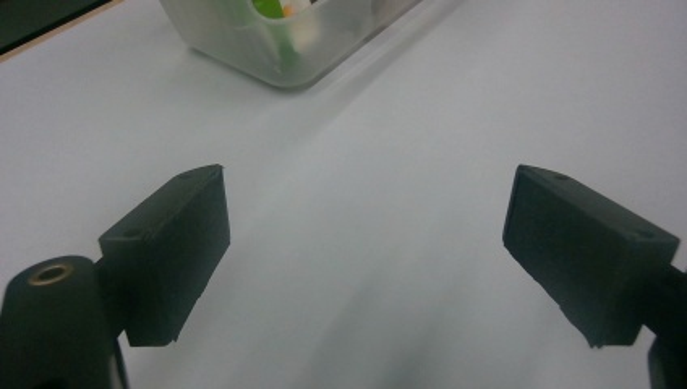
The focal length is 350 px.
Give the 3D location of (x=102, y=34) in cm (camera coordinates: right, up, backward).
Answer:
(-21.5, 14.3, -31.2)

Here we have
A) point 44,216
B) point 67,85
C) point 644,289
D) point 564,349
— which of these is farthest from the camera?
point 67,85

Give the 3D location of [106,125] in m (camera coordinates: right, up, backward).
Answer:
(-0.157, 0.046, -0.230)

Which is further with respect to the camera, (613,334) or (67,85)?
(67,85)

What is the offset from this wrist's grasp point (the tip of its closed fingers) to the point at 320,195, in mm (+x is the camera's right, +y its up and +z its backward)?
(-22, 2, -67)

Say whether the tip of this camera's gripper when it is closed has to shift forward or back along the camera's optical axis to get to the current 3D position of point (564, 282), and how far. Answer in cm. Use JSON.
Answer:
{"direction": "back", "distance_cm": 3.2}

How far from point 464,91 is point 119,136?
22.0 centimetres

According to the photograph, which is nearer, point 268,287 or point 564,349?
point 564,349

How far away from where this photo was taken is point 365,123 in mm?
209

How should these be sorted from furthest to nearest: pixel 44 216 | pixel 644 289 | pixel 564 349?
pixel 44 216 > pixel 564 349 > pixel 644 289

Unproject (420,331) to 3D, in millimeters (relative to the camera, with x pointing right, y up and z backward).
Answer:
(29, -52, -133)

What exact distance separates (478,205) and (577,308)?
0.09 metres

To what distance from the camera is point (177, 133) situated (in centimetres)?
21.8

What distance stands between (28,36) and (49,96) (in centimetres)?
150.3

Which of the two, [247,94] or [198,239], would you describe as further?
[247,94]

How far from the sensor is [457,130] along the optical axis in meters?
0.20

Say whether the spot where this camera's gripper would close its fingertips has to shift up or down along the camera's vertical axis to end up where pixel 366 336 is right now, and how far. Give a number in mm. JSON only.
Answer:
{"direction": "down", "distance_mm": 52}

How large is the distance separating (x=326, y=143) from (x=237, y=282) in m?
0.09

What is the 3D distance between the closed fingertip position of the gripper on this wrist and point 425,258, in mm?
54

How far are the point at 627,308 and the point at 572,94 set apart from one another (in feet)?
0.60

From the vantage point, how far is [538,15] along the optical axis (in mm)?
269

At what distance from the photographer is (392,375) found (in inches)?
4.92

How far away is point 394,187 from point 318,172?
1.63 inches

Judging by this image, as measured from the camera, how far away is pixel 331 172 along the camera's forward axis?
18.7cm

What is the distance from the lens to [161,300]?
2.75 inches

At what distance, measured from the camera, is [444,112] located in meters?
0.21

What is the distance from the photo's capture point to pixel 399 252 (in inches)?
6.11
